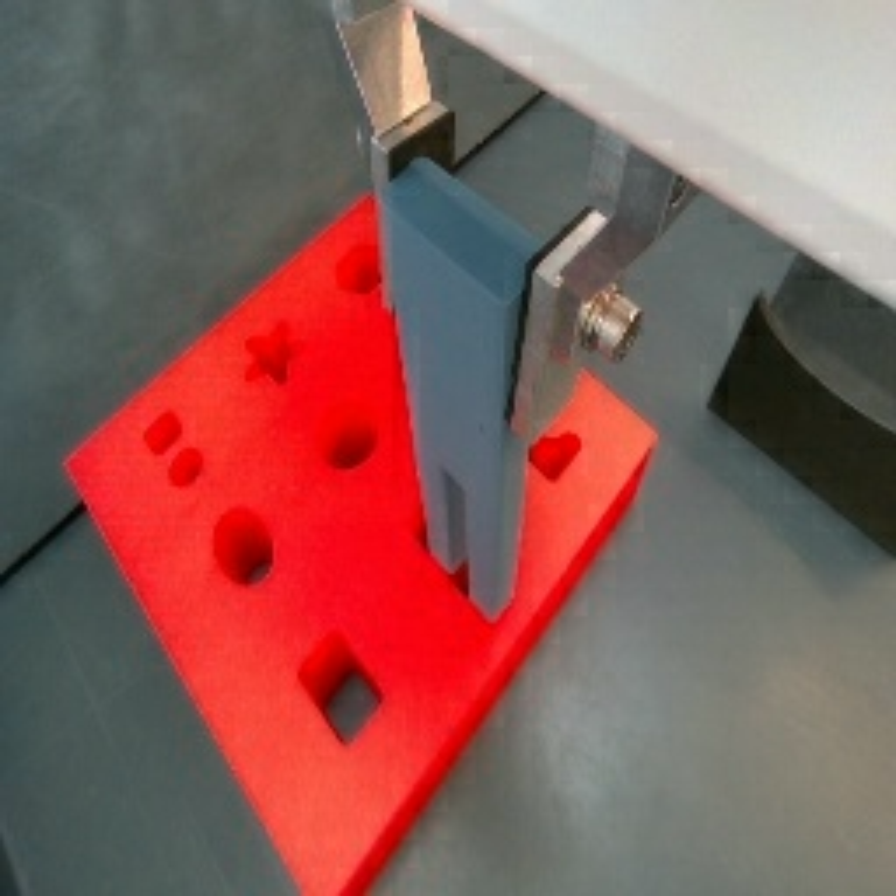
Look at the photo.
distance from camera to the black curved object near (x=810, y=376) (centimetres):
28.5
